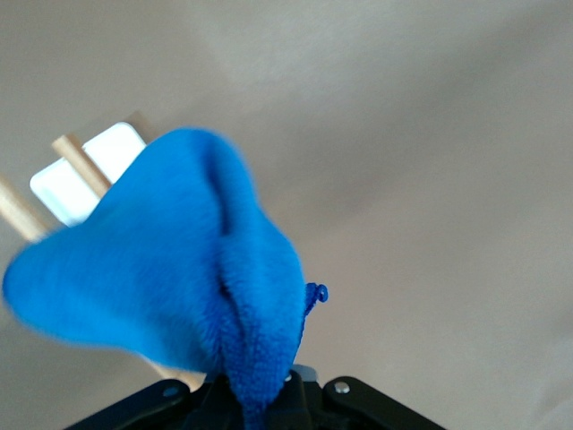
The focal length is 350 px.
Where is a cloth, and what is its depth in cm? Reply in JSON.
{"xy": [169, 278], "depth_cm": 12.5}
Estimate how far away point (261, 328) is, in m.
0.105
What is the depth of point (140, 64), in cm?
32.0
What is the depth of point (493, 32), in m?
0.408
